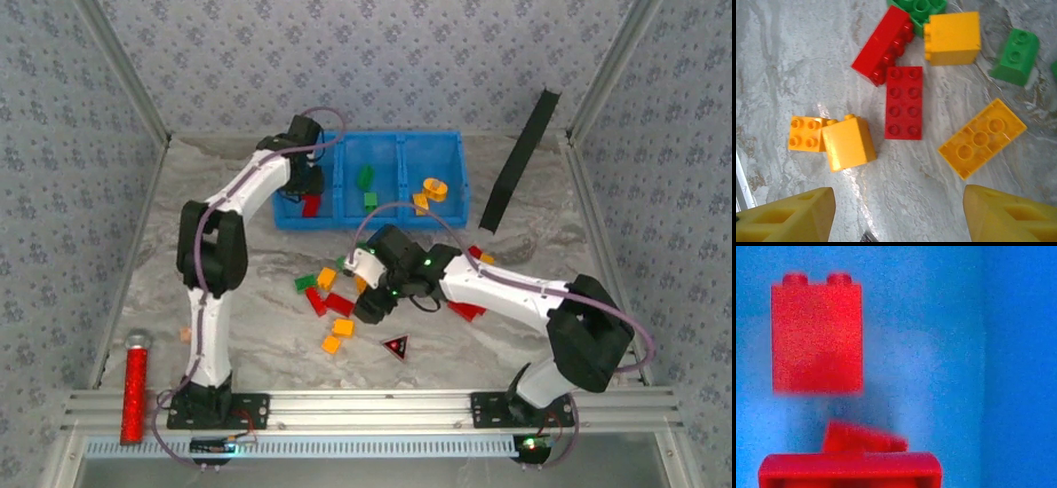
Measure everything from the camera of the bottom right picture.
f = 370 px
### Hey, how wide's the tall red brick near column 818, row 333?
1.3 inches.

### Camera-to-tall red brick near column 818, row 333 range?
5.2 inches.

